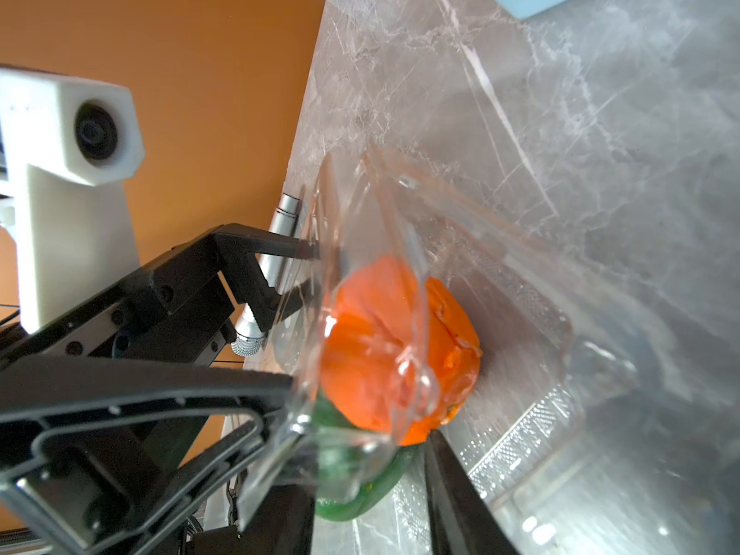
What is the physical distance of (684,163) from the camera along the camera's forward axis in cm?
9.6

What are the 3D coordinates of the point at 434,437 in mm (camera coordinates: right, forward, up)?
(18, 89, -42)

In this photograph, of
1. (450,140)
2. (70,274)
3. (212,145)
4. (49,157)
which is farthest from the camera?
(212,145)

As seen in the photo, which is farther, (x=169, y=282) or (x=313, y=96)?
(x=313, y=96)

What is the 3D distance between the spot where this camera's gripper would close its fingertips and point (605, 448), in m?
0.08

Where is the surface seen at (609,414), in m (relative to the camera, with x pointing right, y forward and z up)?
(0.080, 0.103, -0.042)

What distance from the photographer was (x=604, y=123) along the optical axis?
0.386 feet

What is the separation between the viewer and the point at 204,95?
0.50 meters

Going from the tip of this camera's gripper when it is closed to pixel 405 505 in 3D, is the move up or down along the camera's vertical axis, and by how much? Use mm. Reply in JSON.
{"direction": "down", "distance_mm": 71}

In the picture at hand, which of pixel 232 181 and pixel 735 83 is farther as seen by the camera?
pixel 232 181

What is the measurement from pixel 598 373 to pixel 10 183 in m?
0.22

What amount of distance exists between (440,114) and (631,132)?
11.8 cm

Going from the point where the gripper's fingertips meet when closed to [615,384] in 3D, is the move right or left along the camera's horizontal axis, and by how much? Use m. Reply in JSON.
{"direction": "right", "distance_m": 0.080}

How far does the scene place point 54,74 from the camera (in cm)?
10.8

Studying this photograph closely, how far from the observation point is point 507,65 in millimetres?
162

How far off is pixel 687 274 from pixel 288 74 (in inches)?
24.02

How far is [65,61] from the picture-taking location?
0.43m

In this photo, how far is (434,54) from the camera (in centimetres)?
22.1

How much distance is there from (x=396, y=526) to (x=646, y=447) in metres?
0.14

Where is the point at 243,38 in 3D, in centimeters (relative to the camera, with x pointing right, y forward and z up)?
(-20.7, 50.7, 36.7)

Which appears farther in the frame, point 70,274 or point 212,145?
point 212,145

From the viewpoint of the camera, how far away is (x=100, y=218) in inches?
5.40

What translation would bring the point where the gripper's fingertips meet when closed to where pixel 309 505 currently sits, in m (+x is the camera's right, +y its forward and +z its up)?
(-0.018, -0.011, -0.008)

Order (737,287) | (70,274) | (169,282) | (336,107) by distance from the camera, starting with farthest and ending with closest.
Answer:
(336,107) > (169,282) > (70,274) > (737,287)

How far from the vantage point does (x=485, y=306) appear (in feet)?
0.50

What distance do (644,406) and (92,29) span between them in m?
0.69

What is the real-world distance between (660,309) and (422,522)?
0.14m
